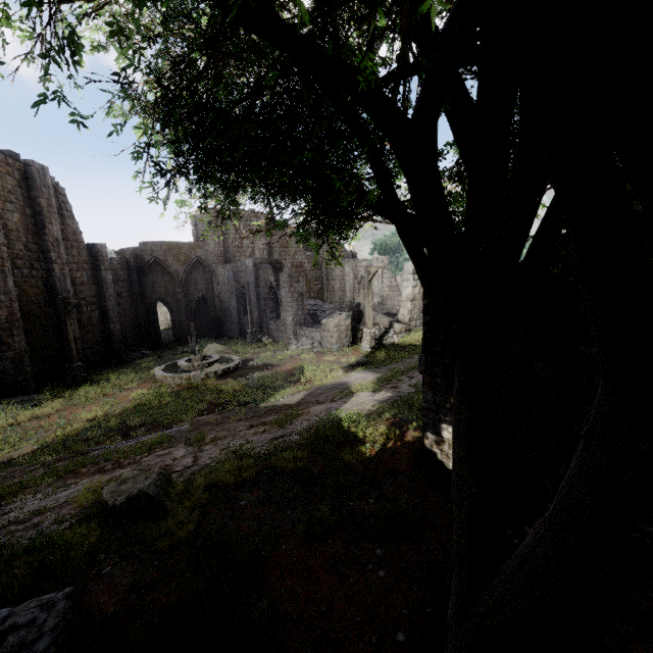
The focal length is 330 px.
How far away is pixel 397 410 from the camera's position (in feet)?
33.9

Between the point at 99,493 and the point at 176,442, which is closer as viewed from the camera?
the point at 99,493

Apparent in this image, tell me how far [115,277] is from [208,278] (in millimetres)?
9074

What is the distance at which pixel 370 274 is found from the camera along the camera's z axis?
58.4 ft

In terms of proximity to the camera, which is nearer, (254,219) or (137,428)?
(137,428)

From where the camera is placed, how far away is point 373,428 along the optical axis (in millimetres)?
9633

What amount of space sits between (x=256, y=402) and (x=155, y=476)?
4795mm

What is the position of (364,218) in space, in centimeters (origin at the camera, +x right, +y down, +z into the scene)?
(53, -148, 449)

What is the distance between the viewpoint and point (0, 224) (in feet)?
51.2

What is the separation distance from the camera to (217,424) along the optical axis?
1048cm

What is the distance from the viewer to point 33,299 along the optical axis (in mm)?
17750

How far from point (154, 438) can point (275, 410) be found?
147 inches

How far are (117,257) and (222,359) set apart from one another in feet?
53.8

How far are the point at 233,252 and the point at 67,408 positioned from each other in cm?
2488

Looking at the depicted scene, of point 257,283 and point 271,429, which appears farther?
point 257,283

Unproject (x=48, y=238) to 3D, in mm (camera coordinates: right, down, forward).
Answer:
(-15914, -5051, 18688)

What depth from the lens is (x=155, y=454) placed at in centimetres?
902

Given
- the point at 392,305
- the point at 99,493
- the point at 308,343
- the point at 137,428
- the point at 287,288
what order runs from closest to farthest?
1. the point at 99,493
2. the point at 137,428
3. the point at 308,343
4. the point at 287,288
5. the point at 392,305

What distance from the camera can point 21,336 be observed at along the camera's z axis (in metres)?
16.3

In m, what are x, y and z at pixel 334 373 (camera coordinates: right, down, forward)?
(0.33, 2.07, 14.25)

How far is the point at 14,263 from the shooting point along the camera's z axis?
1673 cm

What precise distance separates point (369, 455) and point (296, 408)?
12.5 ft

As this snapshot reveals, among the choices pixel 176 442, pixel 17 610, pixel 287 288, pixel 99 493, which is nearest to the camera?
pixel 17 610
